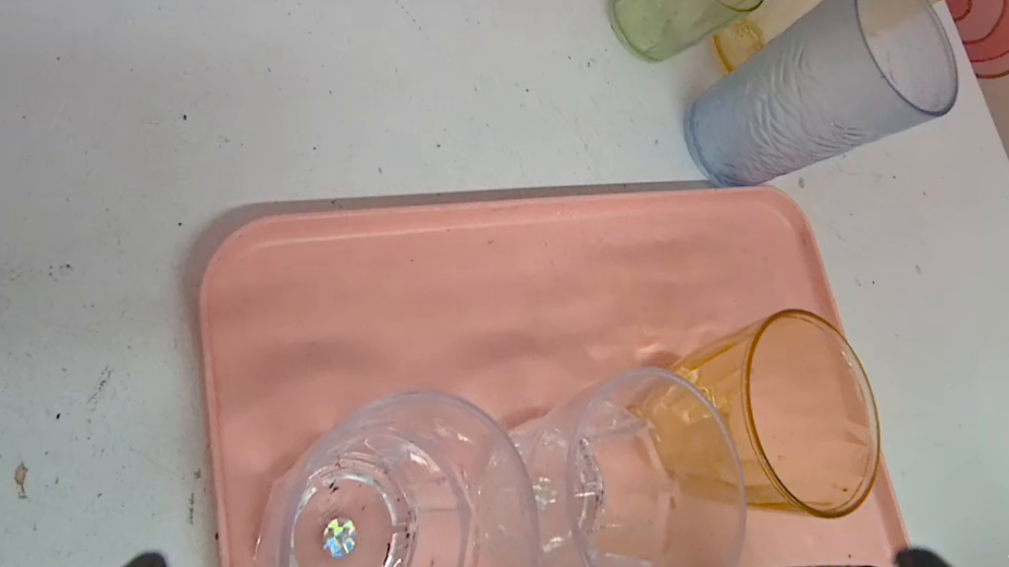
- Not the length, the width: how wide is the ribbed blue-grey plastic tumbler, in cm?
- Just about 7.0 centimetres.
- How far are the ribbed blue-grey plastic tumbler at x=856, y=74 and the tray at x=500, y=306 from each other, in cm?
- It's about 20.9 centimetres.
